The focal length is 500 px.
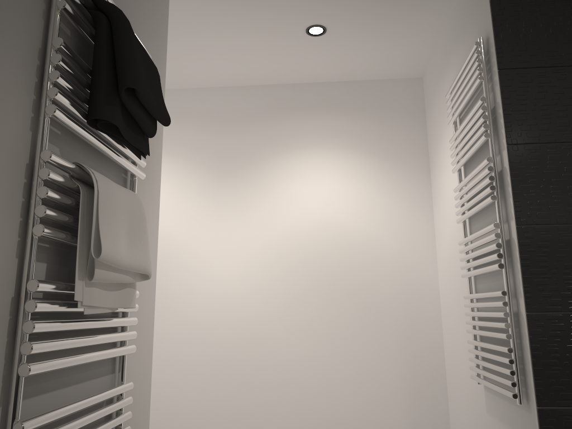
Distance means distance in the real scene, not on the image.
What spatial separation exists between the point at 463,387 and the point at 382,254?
2.65 feet

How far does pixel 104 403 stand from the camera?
1.19 metres

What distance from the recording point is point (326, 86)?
3073 millimetres

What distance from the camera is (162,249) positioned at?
293 centimetres

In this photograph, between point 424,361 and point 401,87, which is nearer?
point 424,361

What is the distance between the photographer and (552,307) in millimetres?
1563

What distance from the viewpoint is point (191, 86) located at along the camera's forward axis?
3128mm

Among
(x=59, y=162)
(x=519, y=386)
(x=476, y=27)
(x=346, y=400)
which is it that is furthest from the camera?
(x=346, y=400)

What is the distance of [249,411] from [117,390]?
170cm

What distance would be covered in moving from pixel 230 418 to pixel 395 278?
118 centimetres

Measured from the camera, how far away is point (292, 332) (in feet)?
9.06

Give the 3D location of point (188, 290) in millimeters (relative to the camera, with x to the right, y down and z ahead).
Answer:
(-564, 535, 2863)

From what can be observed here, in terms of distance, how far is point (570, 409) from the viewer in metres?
1.49

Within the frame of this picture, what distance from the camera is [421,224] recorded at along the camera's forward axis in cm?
284

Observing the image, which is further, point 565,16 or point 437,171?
point 437,171

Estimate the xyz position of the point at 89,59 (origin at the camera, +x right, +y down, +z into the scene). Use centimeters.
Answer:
(-46, -33, 116)

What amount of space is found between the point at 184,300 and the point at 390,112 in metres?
1.65

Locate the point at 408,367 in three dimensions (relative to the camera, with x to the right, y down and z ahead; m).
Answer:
(0.66, 0.92, 2.67)

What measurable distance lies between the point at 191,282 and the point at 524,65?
2.03 m

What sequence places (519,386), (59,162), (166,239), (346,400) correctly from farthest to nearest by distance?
(166,239) > (346,400) > (519,386) > (59,162)

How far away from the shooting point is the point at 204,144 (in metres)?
3.06

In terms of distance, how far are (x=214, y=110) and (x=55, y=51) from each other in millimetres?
2152

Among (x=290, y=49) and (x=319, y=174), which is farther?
(x=319, y=174)
